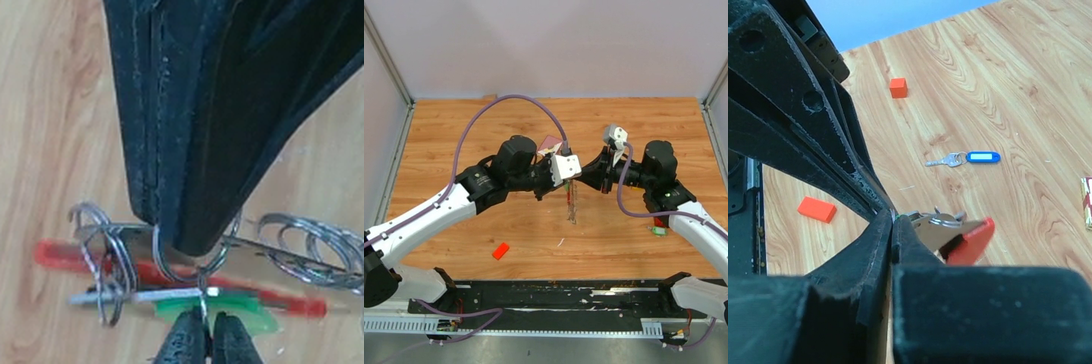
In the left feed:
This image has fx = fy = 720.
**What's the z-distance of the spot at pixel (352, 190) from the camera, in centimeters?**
about 37.5 centimeters

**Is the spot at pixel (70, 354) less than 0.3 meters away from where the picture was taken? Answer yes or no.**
no

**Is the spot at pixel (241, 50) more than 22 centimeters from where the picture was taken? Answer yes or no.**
no

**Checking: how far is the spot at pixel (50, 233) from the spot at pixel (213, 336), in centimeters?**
about 30.7 centimeters

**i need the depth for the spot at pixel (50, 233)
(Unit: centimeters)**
about 42.3 centimeters

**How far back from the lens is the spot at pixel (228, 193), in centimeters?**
about 12.0 centimeters

